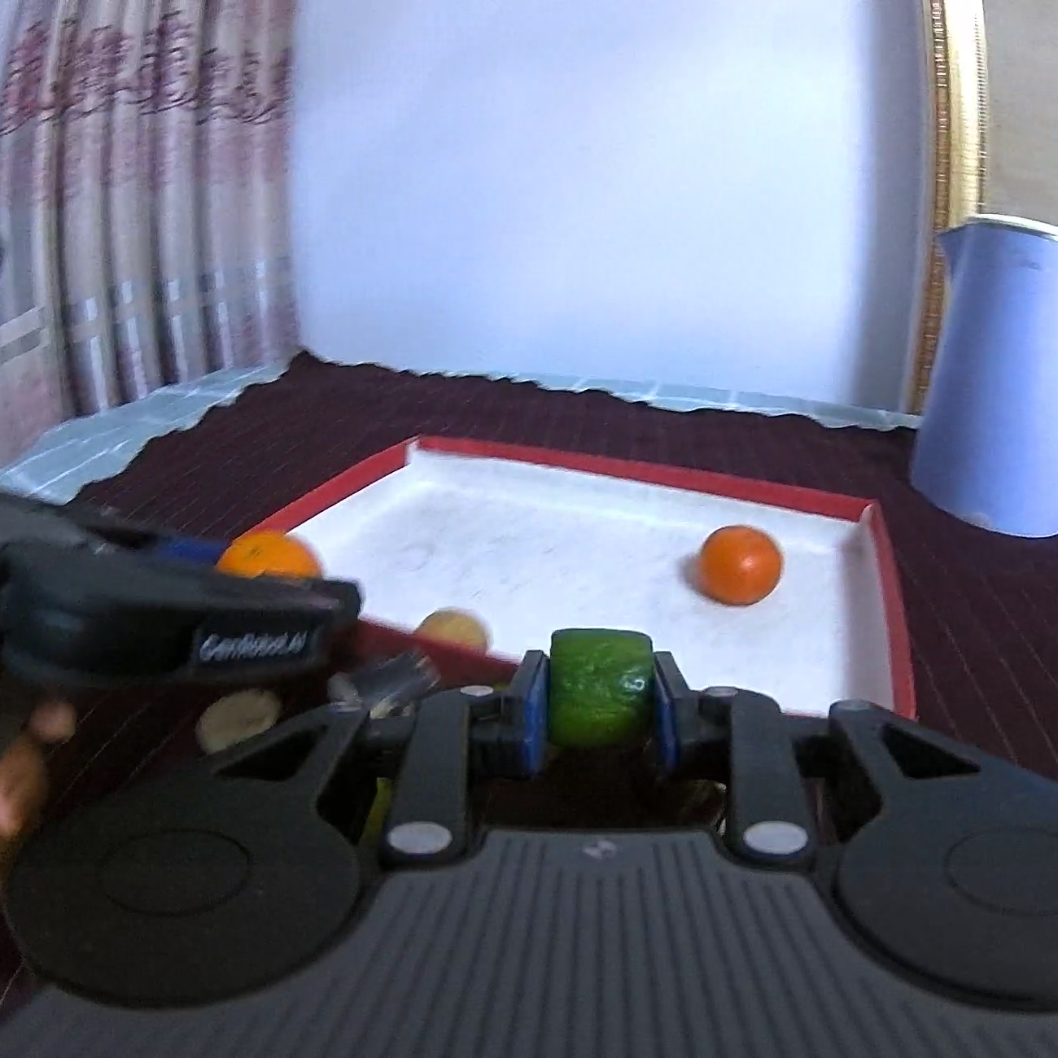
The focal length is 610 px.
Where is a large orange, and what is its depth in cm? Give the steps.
Pixel: (741, 563)
Opposite edges: (699, 559), (781, 571)
Apparent size = sqrt((781 - 699)^2 + (571 - 559)^2) = 83 px
True size ≈ 4.1 cm
Distance = focal length * true size / apparent size = 610 * 4.1 / 83 = 30.1 cm
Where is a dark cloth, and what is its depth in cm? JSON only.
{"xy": [1003, 615], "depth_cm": 27.9}
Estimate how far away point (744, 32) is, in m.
0.651
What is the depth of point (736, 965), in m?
0.039
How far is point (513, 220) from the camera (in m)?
0.905
